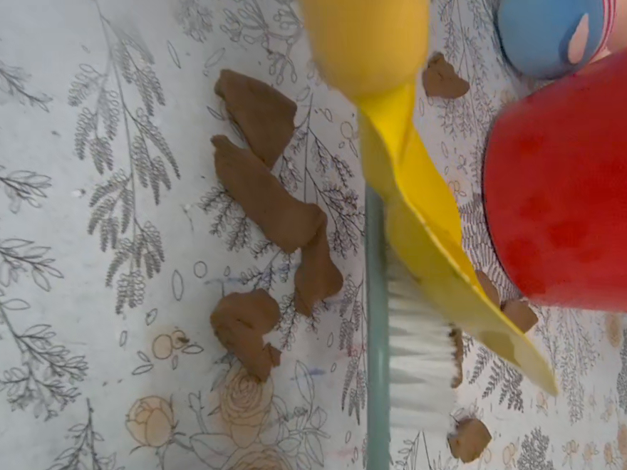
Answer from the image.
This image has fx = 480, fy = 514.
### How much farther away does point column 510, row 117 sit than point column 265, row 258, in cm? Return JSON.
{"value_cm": 10.7}

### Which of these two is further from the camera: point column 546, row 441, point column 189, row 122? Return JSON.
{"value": "point column 546, row 441"}

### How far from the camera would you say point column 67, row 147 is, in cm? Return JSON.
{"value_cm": 18.8}

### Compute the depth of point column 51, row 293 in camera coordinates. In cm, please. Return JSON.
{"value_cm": 17.9}

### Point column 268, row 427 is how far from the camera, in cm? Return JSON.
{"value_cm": 22.0}

